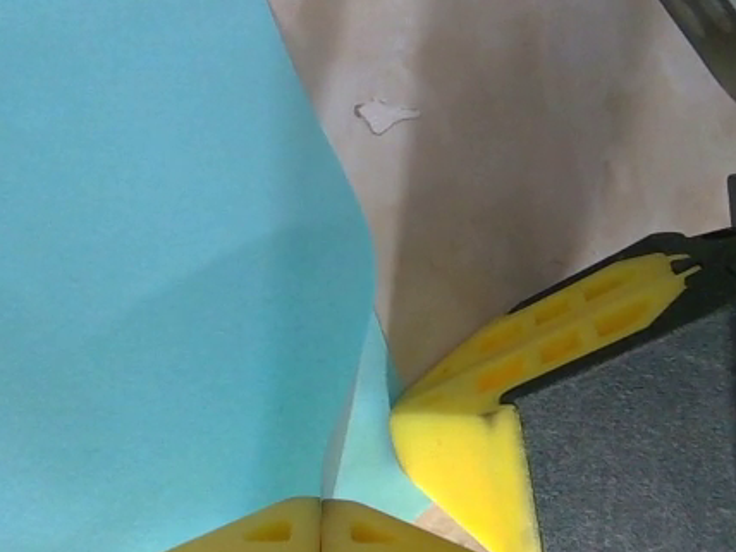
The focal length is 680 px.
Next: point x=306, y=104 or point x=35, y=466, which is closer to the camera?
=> Point x=35, y=466
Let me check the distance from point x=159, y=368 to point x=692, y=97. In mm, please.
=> 176 mm
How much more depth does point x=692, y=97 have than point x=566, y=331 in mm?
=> 84 mm
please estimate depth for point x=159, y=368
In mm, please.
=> 116 mm
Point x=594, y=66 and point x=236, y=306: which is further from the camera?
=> Point x=594, y=66
